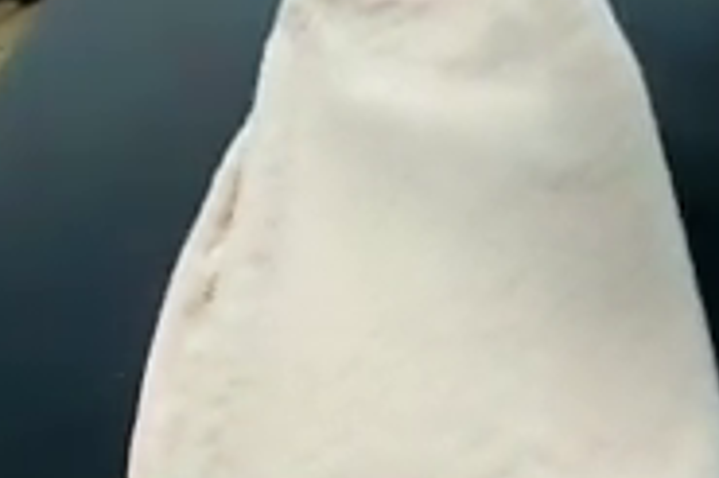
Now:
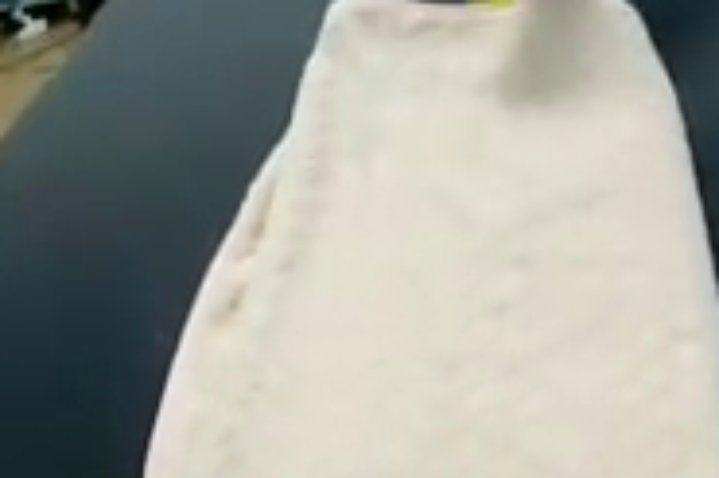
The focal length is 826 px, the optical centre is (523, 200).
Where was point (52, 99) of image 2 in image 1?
[5, 84]
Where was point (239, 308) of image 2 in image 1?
[211, 301]
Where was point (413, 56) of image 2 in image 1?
[375, 35]
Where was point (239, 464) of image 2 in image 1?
[224, 462]
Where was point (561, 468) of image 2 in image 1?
[549, 453]
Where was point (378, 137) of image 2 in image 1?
[341, 121]
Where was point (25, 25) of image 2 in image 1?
out of view
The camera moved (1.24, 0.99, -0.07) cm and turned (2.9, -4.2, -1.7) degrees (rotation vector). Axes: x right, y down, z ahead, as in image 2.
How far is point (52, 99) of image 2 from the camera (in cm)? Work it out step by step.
In image 1: (5, 84)
Lens distortion: too large to triangulate
Depth by eye ≈ 48.1 cm
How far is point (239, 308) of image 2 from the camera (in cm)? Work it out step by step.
In image 1: (211, 301)
Lens distortion: too large to triangulate
Depth by eye ≈ 32.8 cm
